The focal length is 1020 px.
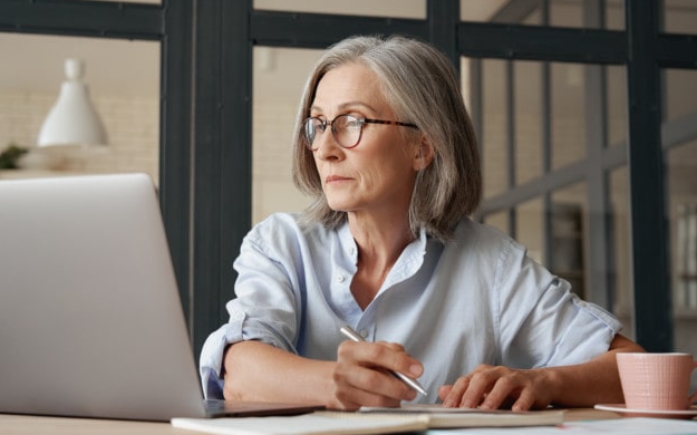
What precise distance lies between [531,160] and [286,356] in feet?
6.37

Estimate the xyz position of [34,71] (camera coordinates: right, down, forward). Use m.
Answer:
(-0.93, -0.43, 3.03)

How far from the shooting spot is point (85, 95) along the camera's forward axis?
3.42 meters

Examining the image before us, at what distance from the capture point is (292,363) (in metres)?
1.50

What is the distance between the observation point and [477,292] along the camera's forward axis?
2006mm

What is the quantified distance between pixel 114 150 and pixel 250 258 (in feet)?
8.19

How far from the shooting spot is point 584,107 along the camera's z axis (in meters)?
3.27

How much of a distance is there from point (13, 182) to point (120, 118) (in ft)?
8.61

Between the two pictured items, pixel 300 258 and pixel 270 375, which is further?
pixel 300 258

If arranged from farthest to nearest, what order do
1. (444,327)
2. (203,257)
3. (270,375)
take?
(203,257), (444,327), (270,375)

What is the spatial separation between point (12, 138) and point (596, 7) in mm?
2000

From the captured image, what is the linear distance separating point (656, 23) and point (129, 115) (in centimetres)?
180

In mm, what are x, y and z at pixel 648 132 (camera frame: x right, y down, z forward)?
(955, -272, 3242)

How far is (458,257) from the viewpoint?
2.06 metres

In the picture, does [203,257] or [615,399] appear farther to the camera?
[203,257]

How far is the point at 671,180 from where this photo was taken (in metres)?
3.30

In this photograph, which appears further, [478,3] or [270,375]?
[478,3]

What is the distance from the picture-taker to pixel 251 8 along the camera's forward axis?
120 inches

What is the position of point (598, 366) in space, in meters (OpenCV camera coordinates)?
(0.42, 0.25, 1.71)

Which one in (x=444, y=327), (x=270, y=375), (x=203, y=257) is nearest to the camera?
(x=270, y=375)

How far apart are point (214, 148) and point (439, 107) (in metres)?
1.07

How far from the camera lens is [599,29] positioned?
128 inches

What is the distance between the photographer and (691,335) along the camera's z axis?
3.29 metres
